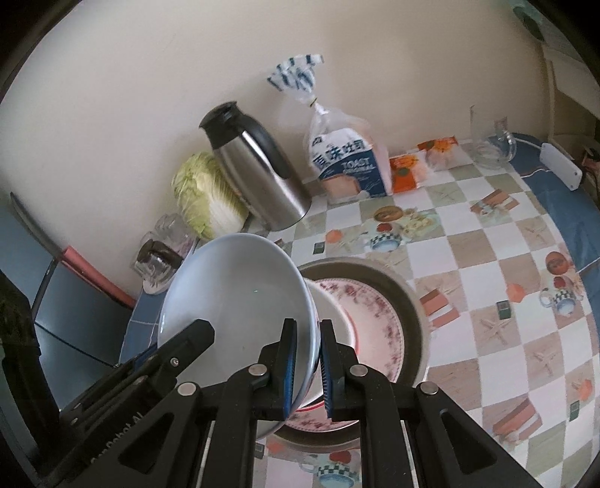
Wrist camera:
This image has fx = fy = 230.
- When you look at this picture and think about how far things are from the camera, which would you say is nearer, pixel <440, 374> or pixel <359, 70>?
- pixel <440, 374>
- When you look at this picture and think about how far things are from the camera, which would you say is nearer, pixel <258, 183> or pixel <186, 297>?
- pixel <186, 297>
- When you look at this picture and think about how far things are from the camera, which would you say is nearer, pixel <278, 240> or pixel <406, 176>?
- pixel <406, 176>
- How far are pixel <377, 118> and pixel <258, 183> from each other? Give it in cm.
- 29.4 centimetres
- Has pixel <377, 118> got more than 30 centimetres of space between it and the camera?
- yes
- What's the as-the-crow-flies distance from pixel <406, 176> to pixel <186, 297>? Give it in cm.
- 39.0 centimetres
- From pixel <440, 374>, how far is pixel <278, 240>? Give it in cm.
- 37.4 centimetres
